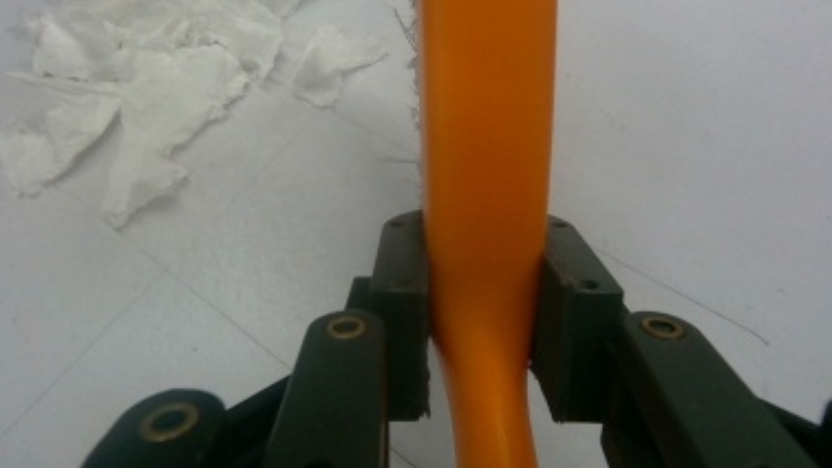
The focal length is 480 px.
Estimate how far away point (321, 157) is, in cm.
19.8
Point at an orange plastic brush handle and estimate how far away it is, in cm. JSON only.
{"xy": [486, 3], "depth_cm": 7.5}
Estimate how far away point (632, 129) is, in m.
0.20
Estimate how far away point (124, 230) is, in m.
0.19
